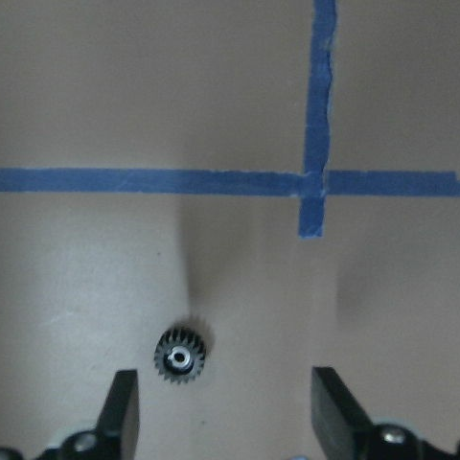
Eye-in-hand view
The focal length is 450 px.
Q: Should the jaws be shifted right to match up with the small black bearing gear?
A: no
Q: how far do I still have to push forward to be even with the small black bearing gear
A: 3.1cm
